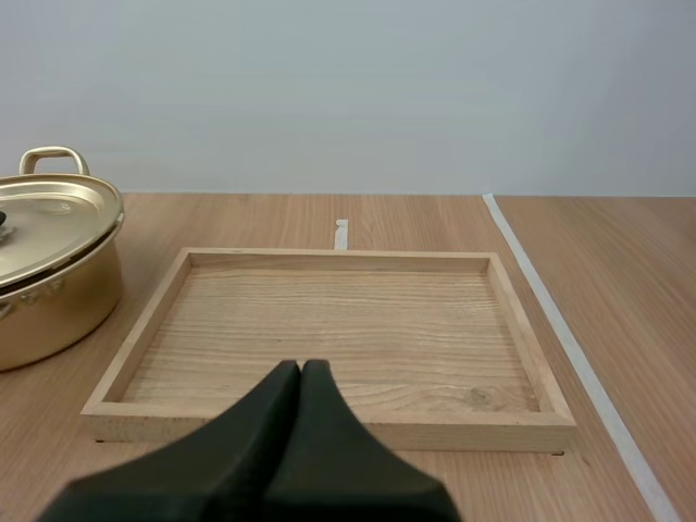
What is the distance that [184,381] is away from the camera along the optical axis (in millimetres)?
258

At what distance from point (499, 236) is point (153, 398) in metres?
0.323

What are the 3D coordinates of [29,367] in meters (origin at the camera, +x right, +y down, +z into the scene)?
(-0.212, 0.068, 0.277)

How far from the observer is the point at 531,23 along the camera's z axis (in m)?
0.375

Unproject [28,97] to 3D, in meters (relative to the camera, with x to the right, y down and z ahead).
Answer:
(-0.323, -0.167, 0.419)

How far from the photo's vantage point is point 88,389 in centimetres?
26.3

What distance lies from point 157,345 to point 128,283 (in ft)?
0.309

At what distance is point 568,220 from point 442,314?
0.713 feet

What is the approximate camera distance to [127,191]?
1.586 feet

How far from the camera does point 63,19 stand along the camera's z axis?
0.377 meters

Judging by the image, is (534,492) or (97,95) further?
(97,95)

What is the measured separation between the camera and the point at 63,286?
0.259 metres

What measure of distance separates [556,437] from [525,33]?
13.54 inches

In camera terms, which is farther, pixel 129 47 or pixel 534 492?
pixel 129 47

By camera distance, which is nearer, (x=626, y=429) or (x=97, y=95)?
(x=626, y=429)

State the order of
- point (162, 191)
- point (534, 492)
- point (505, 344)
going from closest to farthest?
1. point (534, 492)
2. point (505, 344)
3. point (162, 191)

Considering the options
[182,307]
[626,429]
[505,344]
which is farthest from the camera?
[182,307]

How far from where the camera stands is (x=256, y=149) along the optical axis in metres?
0.451

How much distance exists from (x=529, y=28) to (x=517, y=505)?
381 mm

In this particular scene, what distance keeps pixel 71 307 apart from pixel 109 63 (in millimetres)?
258

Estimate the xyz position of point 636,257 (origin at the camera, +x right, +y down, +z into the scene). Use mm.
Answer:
(259, -6, 380)

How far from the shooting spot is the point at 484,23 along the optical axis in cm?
37.6

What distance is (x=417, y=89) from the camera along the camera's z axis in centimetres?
41.1
